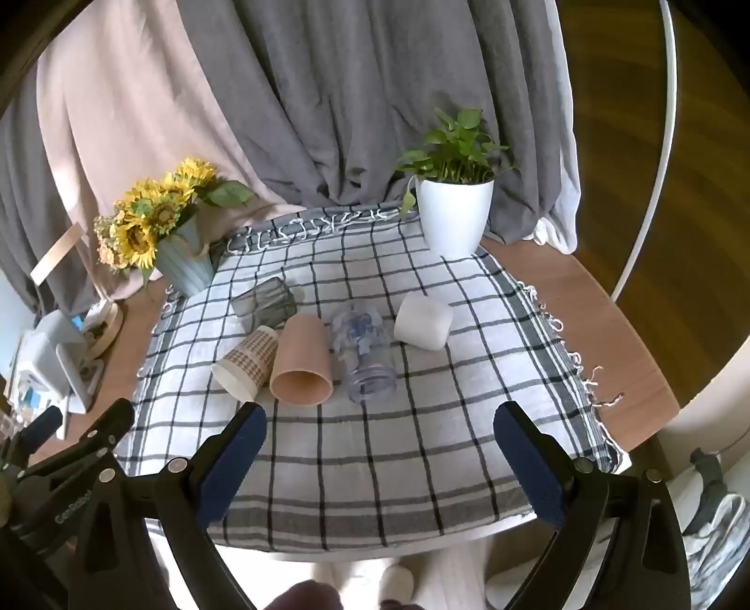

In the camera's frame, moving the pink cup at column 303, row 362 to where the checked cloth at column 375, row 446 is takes 3.2 inches to the right, 3.7 inches down and 0.3 inches back.
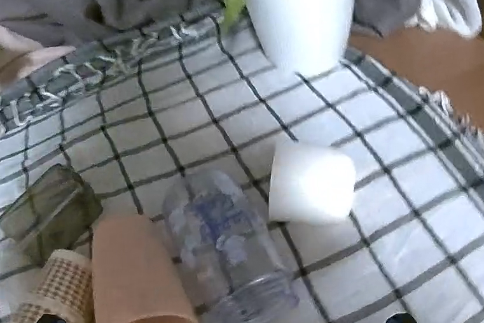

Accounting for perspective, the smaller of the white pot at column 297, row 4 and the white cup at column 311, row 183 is the white cup.
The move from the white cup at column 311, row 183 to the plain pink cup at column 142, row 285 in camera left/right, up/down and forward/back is 4.8 inches to the left, 2.8 inches down and 1.3 inches back.
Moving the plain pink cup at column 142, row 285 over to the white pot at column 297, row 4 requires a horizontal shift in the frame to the right.
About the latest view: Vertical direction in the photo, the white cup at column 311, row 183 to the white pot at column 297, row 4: up.
